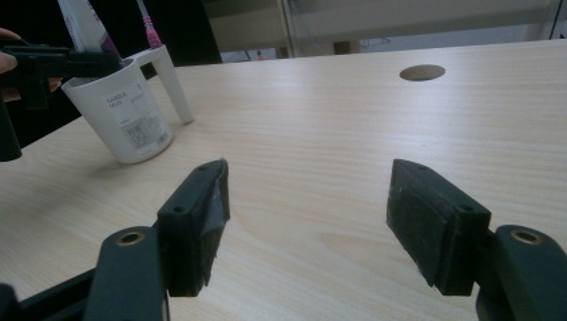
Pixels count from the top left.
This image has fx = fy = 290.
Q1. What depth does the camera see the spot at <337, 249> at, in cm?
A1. 17.8 centimeters

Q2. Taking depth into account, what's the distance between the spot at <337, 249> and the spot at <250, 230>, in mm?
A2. 64 millimeters

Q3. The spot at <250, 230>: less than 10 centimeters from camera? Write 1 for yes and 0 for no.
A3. 0

